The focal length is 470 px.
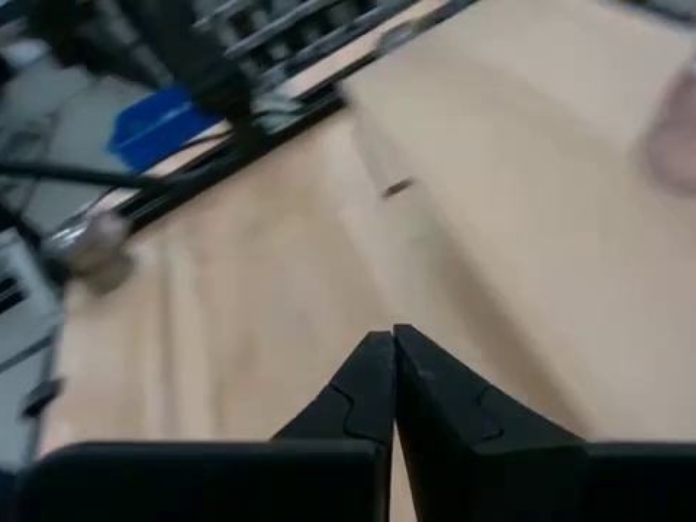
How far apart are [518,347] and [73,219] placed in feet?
1.935

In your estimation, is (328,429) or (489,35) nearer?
(328,429)

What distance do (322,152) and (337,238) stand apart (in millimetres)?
180

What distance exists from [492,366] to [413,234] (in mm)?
172

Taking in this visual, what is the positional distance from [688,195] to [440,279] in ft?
0.771

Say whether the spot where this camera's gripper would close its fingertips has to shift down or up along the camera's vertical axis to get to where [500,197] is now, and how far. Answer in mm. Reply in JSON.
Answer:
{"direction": "up", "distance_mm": 56}

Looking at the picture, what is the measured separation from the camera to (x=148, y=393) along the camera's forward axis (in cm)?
50.2

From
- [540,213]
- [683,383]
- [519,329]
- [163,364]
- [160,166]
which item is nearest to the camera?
[683,383]

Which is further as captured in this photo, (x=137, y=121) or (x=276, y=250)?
(x=137, y=121)

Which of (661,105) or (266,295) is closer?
(661,105)

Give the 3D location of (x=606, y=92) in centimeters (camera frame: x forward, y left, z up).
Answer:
(29.5, -16.5, 10.7)

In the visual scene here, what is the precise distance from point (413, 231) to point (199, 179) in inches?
15.15

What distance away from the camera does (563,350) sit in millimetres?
206

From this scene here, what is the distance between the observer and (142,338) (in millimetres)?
565

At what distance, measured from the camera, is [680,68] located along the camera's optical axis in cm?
28.1

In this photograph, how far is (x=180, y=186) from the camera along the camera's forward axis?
0.717 meters

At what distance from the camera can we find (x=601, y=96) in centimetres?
29.4

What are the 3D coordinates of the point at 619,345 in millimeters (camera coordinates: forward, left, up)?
(197, -116, -36)

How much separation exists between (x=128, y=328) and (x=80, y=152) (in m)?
3.429

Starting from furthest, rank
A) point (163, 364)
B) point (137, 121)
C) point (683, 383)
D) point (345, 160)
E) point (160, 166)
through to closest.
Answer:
point (137, 121)
point (160, 166)
point (345, 160)
point (163, 364)
point (683, 383)

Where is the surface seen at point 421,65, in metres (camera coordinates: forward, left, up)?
(0.403, -0.063, 0.169)

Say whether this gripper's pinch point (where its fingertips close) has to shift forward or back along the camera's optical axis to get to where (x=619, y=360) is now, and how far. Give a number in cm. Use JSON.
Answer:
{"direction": "forward", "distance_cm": 8.4}

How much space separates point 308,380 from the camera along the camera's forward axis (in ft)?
1.418

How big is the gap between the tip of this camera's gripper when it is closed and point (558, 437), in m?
0.055

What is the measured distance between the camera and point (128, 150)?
232.6 cm

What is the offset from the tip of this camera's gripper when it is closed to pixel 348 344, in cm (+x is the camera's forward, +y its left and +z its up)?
(33.0, 0.9, -5.9)

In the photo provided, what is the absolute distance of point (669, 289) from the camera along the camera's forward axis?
0.204m
